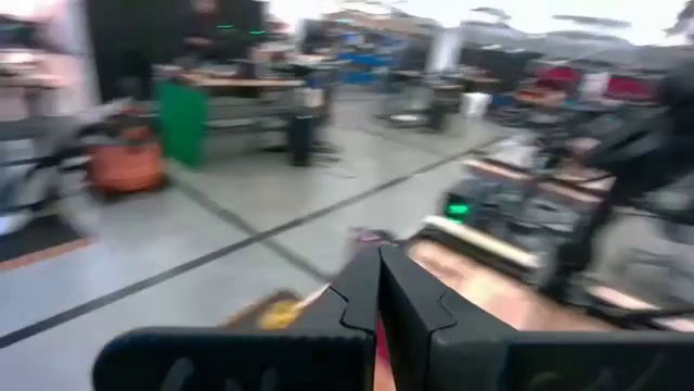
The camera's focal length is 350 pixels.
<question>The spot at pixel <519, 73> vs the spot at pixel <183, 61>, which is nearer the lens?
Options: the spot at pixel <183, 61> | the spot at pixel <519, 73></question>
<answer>the spot at pixel <183, 61></answer>
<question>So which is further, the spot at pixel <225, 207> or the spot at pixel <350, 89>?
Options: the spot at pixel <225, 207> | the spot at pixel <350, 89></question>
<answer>the spot at pixel <350, 89></answer>
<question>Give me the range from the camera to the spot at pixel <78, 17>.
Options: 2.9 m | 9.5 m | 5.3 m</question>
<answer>2.9 m</answer>
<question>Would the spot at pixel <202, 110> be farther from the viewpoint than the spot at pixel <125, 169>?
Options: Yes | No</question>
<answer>Yes</answer>
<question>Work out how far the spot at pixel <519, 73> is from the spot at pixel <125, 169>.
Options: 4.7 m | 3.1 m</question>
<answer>4.7 m</answer>
